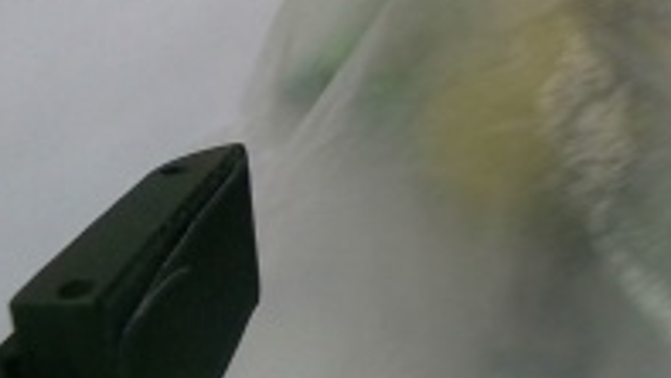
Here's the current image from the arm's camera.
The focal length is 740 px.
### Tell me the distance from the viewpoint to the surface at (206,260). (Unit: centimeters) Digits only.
8.8

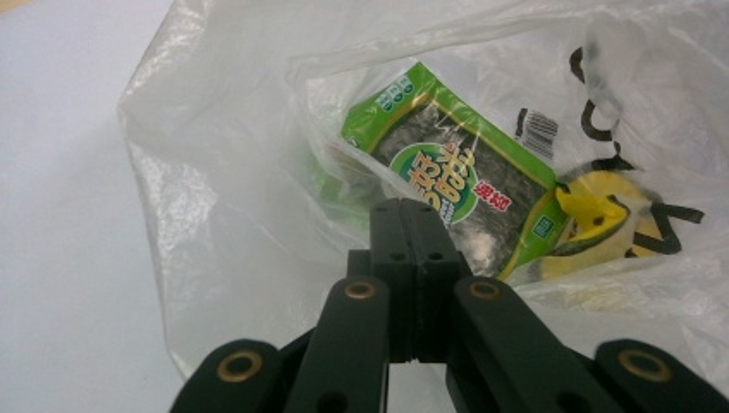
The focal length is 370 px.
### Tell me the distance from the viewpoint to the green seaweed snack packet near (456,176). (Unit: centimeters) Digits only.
19.4

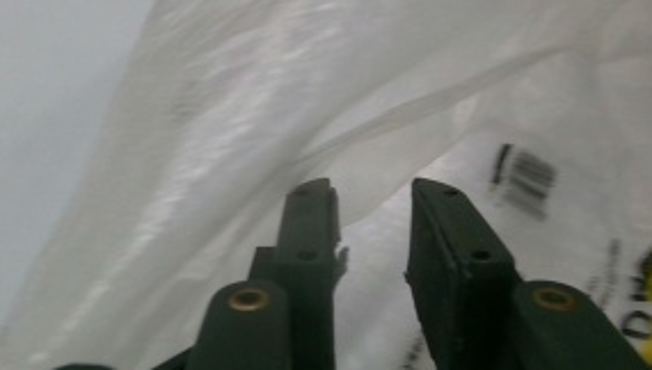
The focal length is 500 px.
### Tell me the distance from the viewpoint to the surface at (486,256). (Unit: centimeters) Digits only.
7.5

